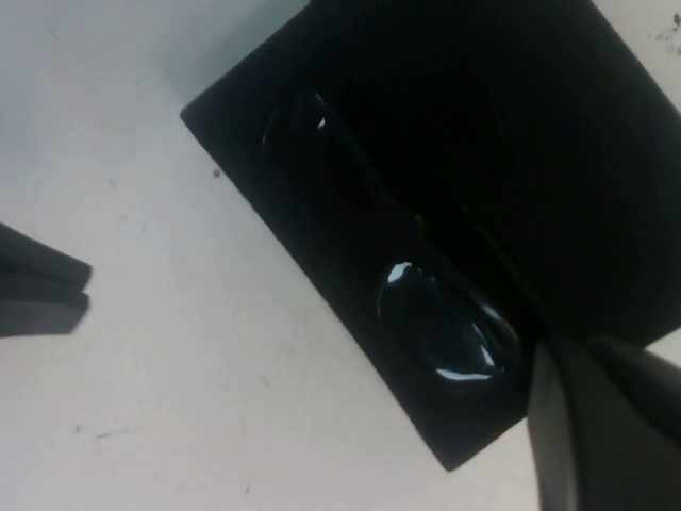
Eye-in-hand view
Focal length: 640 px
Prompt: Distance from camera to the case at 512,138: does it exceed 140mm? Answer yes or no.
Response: Yes

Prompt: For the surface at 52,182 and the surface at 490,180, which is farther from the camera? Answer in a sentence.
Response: That's the surface at 52,182.

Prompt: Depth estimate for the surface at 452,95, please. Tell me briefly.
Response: About 245mm from the camera.

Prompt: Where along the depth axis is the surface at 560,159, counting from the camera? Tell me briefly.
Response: Roughly 241mm from the viewpoint.

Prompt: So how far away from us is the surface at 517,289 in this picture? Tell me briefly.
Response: Roughly 244mm.

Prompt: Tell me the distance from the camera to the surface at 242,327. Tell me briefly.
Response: 275mm or so.

